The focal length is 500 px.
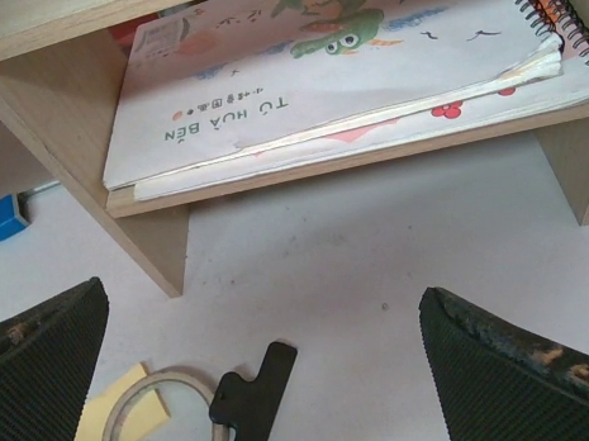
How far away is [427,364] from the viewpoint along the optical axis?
1.118ft

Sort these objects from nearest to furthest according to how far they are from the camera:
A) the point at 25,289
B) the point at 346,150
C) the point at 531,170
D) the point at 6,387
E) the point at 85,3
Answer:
the point at 6,387, the point at 85,3, the point at 346,150, the point at 531,170, the point at 25,289

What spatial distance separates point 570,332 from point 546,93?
157 millimetres

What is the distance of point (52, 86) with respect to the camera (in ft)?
0.97

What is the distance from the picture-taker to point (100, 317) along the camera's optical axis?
5.55 inches

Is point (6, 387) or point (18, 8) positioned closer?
point (6, 387)

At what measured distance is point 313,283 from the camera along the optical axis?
15.73 inches

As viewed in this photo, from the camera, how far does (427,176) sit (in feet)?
1.42

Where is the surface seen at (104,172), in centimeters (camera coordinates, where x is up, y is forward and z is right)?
(3.2, 33.0, -12.7)

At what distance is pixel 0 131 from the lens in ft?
2.06

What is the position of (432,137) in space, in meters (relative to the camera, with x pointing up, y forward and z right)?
(0.047, 0.291, 0.078)

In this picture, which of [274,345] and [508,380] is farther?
[274,345]

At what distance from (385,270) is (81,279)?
0.28m

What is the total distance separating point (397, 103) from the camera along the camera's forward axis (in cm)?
29.4

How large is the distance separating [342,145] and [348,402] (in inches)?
6.78

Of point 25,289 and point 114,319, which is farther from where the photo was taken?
point 25,289

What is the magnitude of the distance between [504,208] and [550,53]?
0.15 metres

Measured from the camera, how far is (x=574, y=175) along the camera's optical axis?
1.198 ft

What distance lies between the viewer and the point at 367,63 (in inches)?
12.50

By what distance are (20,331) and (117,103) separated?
0.31 meters

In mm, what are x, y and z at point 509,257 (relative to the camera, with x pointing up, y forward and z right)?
(-28, 372, 157)

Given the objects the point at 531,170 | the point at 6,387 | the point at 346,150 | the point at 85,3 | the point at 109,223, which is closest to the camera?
the point at 6,387

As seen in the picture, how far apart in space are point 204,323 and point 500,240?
23.8cm
